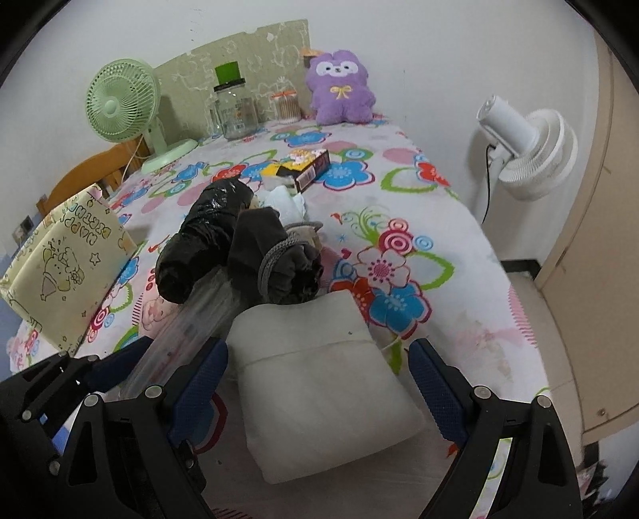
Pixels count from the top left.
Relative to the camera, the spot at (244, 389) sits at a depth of 97 mm.
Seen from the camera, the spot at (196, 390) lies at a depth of 77 mm.
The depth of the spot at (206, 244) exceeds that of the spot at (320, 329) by 20 mm.
